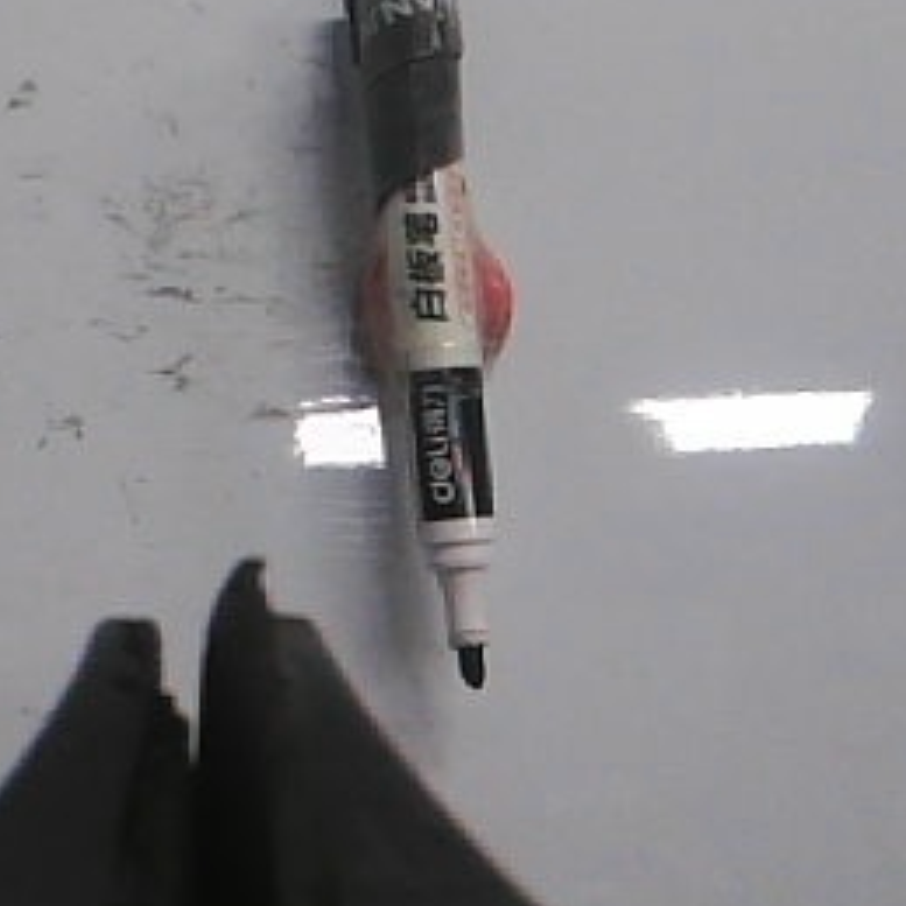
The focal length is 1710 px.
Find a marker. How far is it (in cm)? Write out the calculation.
Position in the image: (439, 295)
Edges: (366, 324), (509, 316)
Span in the image = sqrt((509 - 366)^2 + (324 - 316)^2) = 143 px
Real span ≈ 2.8 cm
Depth = focal length * real span / span in the image = 1710 * 2.8 / 143 = 33.5 cm
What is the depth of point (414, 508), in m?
0.34
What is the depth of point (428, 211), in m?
0.32
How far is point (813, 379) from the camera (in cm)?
34.4
